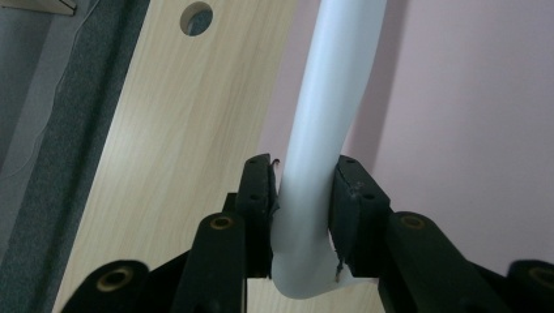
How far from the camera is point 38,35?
4.609ft

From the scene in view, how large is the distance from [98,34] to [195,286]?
1594mm

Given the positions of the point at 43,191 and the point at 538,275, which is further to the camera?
the point at 43,191

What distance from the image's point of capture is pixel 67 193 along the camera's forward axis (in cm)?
121.5

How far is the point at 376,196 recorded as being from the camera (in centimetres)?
8.0

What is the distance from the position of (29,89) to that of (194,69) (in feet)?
4.918

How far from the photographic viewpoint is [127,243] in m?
0.362

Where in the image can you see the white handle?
(333, 118)

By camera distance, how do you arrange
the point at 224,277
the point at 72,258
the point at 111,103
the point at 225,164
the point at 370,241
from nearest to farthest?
the point at 224,277
the point at 370,241
the point at 225,164
the point at 72,258
the point at 111,103

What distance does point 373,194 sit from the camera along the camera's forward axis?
81mm

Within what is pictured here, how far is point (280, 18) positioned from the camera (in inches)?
13.58

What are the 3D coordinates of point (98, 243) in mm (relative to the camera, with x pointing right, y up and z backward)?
(-235, -116, -373)

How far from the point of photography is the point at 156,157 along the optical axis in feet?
1.204

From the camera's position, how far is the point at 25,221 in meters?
1.254

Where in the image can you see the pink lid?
(471, 131)

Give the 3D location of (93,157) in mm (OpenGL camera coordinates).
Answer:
(-783, -5, -1207)

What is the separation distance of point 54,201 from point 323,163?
151.3cm

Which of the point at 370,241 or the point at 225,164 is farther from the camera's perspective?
the point at 225,164

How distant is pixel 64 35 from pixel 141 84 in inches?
53.68
